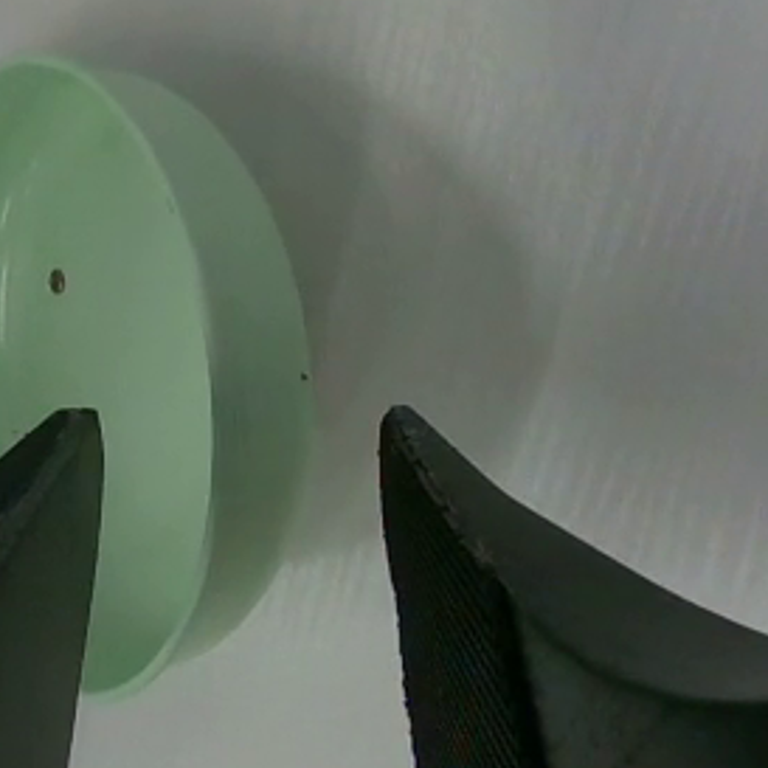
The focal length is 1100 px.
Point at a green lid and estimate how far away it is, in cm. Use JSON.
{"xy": [94, 251], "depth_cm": 22.3}
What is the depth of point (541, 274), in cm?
18.3
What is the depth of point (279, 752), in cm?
22.5
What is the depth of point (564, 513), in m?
0.186
